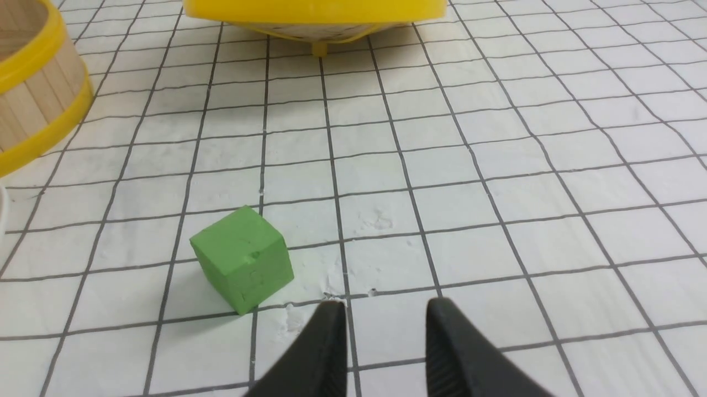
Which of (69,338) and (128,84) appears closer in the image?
(69,338)

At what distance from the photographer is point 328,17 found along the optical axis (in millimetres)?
339

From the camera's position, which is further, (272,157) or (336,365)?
(272,157)

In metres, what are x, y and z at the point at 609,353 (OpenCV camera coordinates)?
(0.112, 0.067, 0.229)

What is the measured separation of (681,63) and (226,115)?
1.206 ft

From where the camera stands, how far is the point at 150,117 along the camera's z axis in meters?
0.39

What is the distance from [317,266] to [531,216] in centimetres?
12.8

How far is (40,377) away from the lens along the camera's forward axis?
0.24m

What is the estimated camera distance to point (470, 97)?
1.271 ft

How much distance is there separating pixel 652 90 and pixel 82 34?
1.728 feet

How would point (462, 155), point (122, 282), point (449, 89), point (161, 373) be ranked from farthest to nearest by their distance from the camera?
point (449, 89) > point (462, 155) > point (122, 282) > point (161, 373)

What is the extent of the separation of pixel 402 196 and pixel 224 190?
116 mm

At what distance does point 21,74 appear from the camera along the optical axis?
33.3 centimetres

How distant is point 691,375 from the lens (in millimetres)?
219

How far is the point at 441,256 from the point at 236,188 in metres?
0.14

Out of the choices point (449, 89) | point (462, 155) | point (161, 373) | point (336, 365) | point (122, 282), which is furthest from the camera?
point (449, 89)

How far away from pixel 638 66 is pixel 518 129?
0.452 feet

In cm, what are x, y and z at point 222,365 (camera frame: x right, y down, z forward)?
(-6.6, 7.4, 23.6)

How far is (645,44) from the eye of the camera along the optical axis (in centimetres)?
43.4

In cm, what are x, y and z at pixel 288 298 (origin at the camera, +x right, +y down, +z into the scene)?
(-3.9, 4.7, 26.1)

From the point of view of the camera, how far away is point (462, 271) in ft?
0.88

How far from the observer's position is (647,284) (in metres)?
0.26

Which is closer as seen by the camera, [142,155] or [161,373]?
[161,373]
